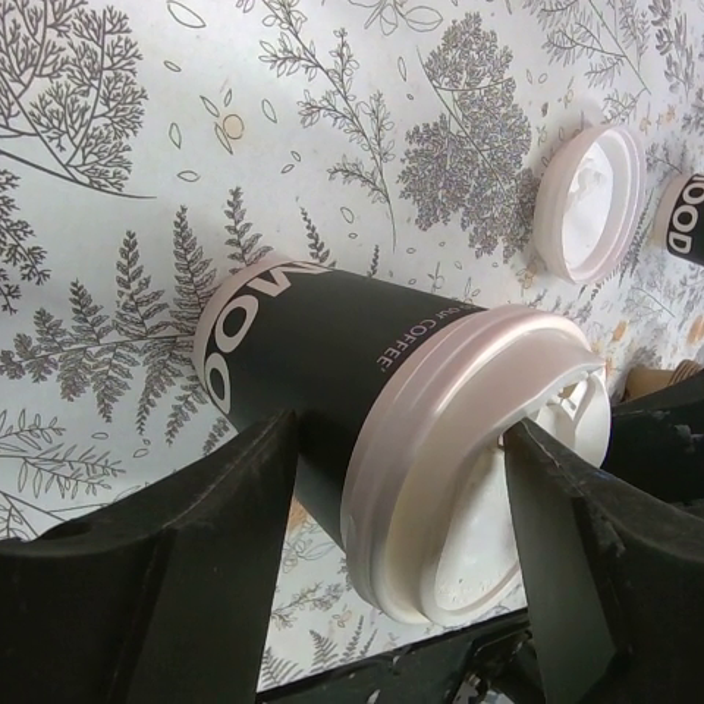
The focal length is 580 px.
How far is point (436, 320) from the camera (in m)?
0.141
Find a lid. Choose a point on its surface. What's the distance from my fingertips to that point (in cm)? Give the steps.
Where the fingertips would meet: pixel (399, 427), depth ≈ 14.9 cm
Lid: pixel (590, 194), depth ≈ 34.3 cm
Ahead = object depth − fingertip depth = 34.3 − 14.9 = 19.4 cm
Right of the fingertips ≈ 11.2 cm
Down from the fingertips ≈ -11.5 cm
Distance = √(ahead² + right² + down²) = √(19.4² + 11.2² + (-11.5)²) = 25.2 cm
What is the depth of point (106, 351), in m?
0.177
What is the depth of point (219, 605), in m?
0.088
